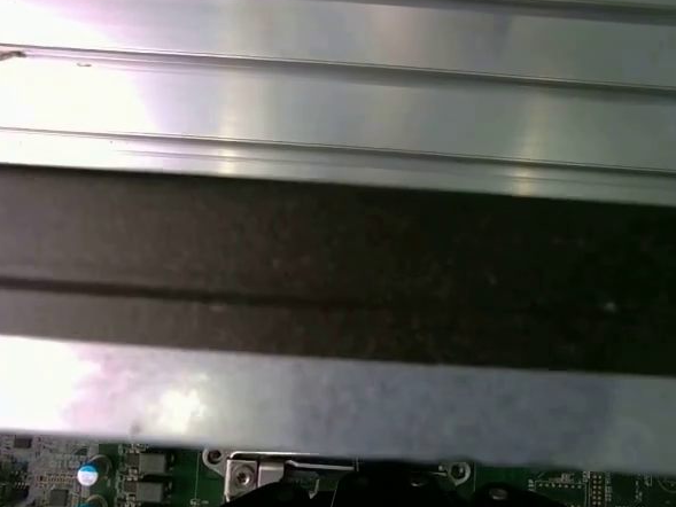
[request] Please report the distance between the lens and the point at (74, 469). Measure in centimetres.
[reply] 17.5 centimetres
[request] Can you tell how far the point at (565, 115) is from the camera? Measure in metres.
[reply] 0.210 metres
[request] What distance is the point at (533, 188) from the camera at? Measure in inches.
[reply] 8.4 inches
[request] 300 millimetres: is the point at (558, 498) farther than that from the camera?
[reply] no
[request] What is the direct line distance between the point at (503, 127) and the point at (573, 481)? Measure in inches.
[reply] 6.0 inches
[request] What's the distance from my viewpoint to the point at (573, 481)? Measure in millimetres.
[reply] 173 millimetres
